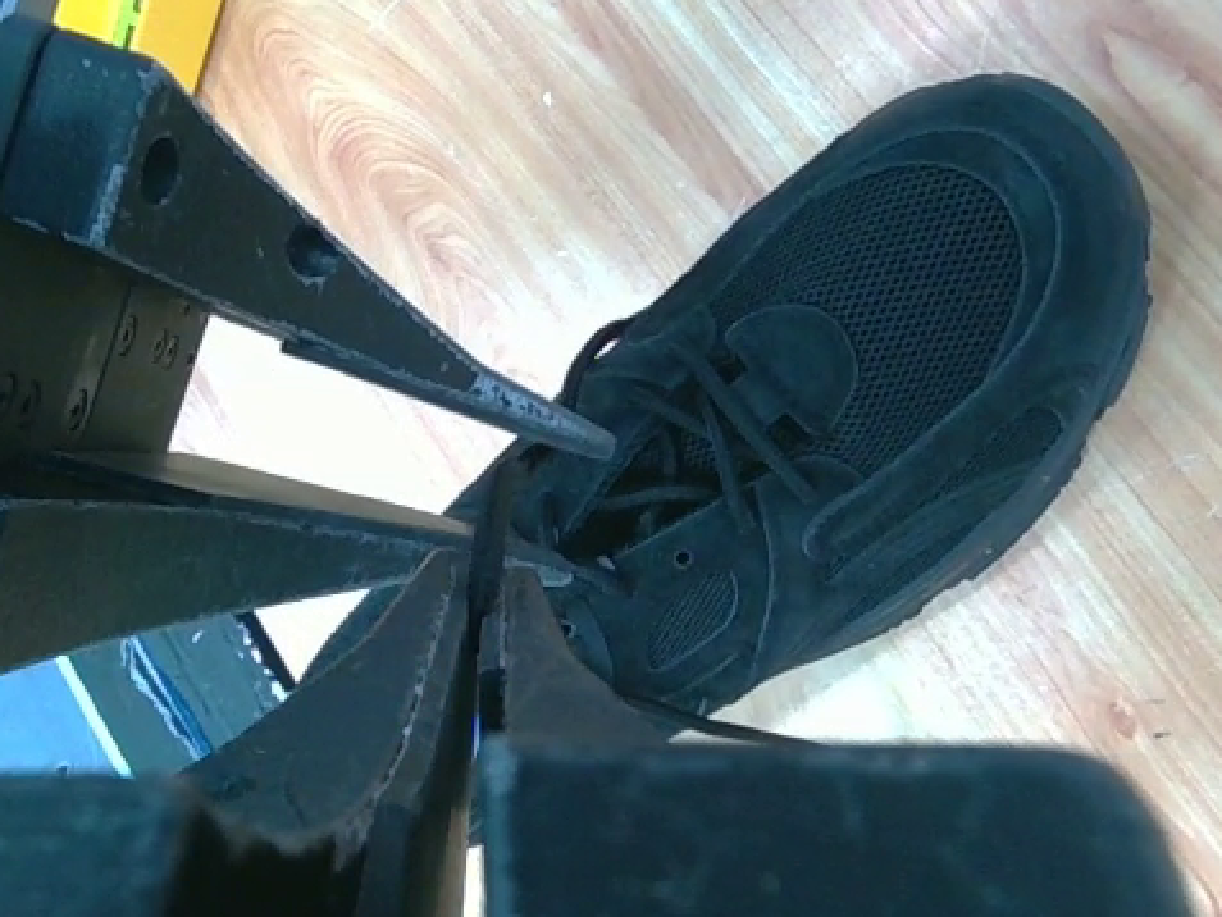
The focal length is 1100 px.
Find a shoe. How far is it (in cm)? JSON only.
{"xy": [851, 393], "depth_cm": 23.1}
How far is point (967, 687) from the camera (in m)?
0.298
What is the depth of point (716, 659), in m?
0.262
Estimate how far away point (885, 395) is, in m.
0.230
